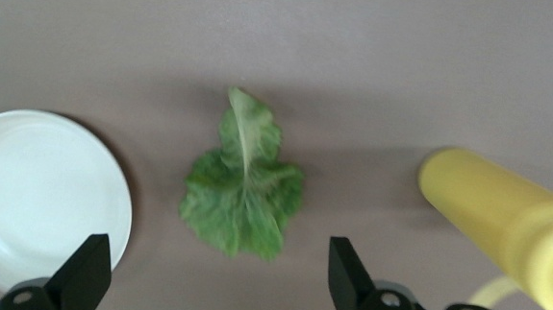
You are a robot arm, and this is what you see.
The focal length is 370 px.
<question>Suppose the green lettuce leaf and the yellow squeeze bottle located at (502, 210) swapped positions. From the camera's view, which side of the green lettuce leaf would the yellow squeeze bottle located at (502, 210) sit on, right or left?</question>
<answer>Left.</answer>
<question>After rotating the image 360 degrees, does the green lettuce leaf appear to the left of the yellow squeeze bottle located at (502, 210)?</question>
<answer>Yes.</answer>
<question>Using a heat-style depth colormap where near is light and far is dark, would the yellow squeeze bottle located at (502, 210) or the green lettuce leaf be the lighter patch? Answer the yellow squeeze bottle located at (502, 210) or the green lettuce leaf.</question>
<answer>The yellow squeeze bottle.</answer>
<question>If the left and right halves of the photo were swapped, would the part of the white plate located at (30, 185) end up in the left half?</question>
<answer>No.</answer>
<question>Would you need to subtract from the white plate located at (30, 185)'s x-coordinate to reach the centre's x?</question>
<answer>No.</answer>
